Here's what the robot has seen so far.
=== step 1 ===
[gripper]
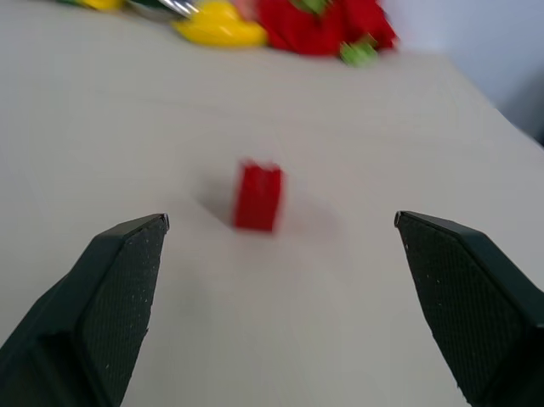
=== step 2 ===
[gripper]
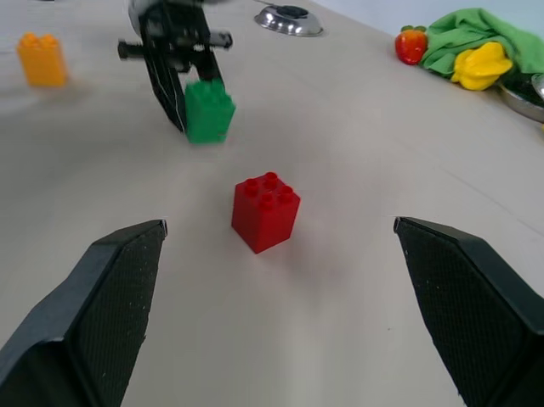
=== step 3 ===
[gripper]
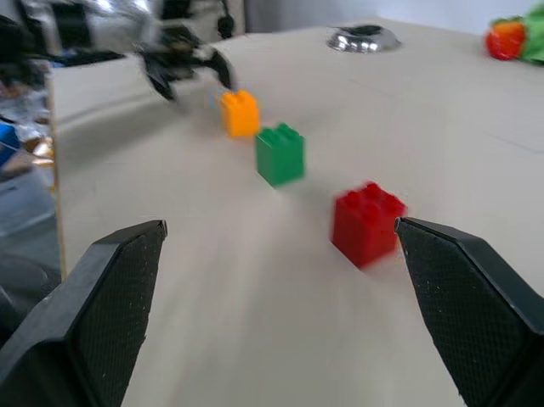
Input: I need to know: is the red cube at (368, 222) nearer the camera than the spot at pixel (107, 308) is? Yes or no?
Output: no
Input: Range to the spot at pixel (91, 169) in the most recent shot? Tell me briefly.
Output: Approximately 36 cm.
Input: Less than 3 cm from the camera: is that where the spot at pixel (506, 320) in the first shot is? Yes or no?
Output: no
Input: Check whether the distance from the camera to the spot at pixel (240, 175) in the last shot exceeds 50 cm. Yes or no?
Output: no
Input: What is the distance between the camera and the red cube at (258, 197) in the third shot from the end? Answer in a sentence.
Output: I'd estimate 21 cm.
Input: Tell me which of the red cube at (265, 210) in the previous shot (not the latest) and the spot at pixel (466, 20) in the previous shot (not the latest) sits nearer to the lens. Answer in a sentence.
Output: The red cube at (265, 210) in the previous shot (not the latest) is the nearer one.
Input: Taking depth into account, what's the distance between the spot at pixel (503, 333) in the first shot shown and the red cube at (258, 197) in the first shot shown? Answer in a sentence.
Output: The distance is about 16 cm.
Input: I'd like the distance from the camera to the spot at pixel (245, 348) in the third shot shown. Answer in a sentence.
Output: It's about 18 cm away.
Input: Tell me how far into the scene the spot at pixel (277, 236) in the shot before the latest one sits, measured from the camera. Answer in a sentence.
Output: The camera is 23 cm from the spot at pixel (277, 236) in the shot before the latest one.
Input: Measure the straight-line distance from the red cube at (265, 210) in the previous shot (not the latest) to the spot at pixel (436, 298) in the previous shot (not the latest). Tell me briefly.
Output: About 13 cm apart.
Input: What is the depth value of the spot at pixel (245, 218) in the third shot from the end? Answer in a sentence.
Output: The spot at pixel (245, 218) in the third shot from the end sits about 22 cm away.
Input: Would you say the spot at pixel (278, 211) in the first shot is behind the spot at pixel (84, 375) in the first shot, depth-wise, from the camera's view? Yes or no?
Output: yes
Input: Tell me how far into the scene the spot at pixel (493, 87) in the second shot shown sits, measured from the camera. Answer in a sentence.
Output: I'd say 62 cm.
